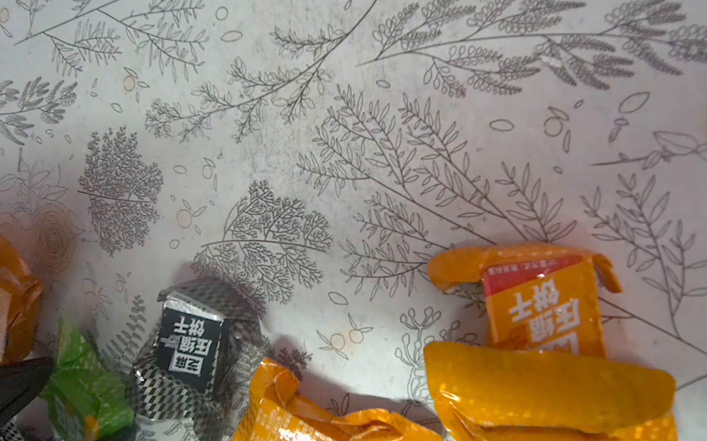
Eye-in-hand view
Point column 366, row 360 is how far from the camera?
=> Roughly 6.7 in from the viewpoint.
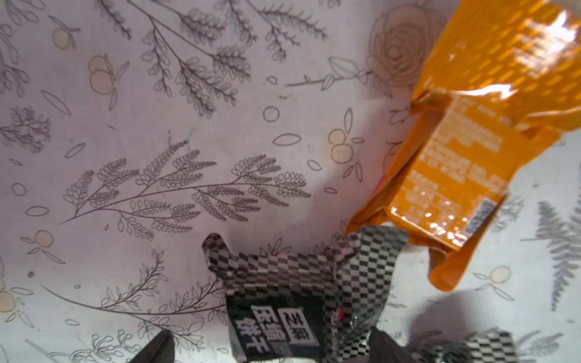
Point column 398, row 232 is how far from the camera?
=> Roughly 3.3 in from the viewpoint.
